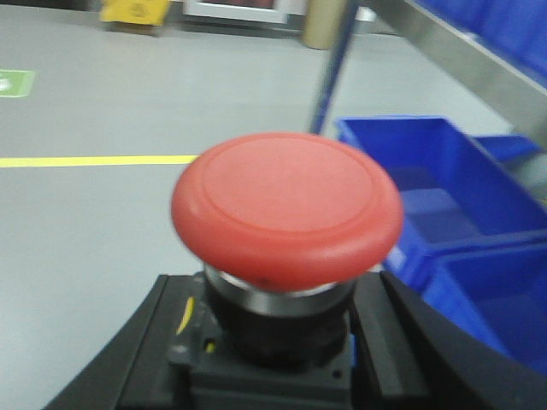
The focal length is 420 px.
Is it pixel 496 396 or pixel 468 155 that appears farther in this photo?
pixel 468 155

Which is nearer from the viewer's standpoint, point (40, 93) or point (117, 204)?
point (117, 204)

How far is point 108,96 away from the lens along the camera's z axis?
213.8 centimetres

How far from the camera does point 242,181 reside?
3.55 inches

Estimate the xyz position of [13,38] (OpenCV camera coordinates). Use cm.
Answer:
(-150.3, -89.5, 248.5)

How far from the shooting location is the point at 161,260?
1.36 m

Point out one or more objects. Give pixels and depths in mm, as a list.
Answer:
- red button [286, 206]: 84 mm

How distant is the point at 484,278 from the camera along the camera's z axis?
84.7cm

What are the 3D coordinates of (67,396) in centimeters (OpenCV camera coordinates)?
(-3.5, 3.6, 7.4)

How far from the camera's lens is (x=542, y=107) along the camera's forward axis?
0.51 meters

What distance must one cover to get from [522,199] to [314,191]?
104.4cm

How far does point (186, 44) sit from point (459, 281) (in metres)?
2.50

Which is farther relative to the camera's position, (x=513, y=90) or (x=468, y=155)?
(x=468, y=155)

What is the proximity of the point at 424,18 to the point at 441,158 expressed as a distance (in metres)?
0.58

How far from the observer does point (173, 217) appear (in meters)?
0.09

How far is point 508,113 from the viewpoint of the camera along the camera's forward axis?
0.55 metres

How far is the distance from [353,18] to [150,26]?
7.559 ft

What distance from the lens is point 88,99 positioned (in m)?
2.08
